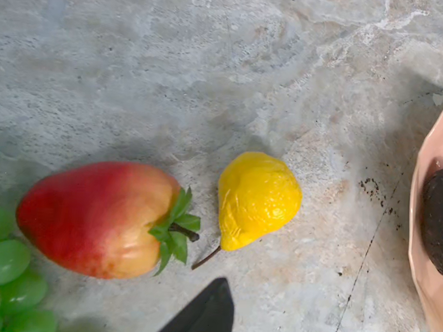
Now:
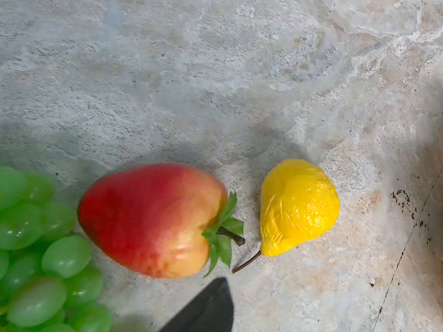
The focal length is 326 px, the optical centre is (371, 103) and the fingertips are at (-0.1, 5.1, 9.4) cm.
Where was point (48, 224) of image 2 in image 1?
out of view
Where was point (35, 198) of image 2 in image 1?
out of view
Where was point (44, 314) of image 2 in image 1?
out of view
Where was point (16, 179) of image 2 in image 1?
out of view
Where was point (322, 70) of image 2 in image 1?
[285, 60]
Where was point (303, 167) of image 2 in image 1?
[259, 159]
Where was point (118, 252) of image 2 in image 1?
[58, 254]
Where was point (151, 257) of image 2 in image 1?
[94, 258]
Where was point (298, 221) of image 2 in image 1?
[256, 214]
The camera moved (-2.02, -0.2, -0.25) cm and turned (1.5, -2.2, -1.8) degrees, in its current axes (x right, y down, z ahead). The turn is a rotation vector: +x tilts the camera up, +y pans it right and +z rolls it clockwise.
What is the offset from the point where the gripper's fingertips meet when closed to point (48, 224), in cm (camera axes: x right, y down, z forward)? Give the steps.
In image 1: out of view, so can't triangulate
Estimated depth ≈ 16.0 cm
Right of the camera ≈ -15.9 cm
Down from the camera ≈ 5.6 cm
From the fingertips = (right, down, depth) − fingertips = (-15.9, 5.6, 16.0) − (-0.1, 5.1, 9.4) = (-15.8, 0.5, 6.6) cm
Is that point where the fingertips would close? no
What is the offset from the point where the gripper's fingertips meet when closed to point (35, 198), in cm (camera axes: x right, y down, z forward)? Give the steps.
In image 1: out of view, so can't triangulate
Estimated depth ≈ 15.4 cm
Right of the camera ≈ -15.9 cm
Down from the camera ≈ 4.2 cm
From the fingertips = (right, down, depth) − fingertips = (-15.9, 4.2, 15.4) − (-0.1, 5.1, 9.4) = (-15.8, -0.9, 6.0) cm
Is that point where the fingertips would close? no
